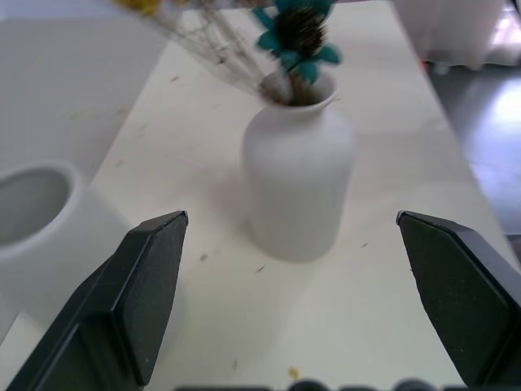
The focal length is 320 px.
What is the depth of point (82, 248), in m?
0.140
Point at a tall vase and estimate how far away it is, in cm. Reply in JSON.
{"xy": [297, 148], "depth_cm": 18.2}
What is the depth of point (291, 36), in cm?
14.2
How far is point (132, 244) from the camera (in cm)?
7.4
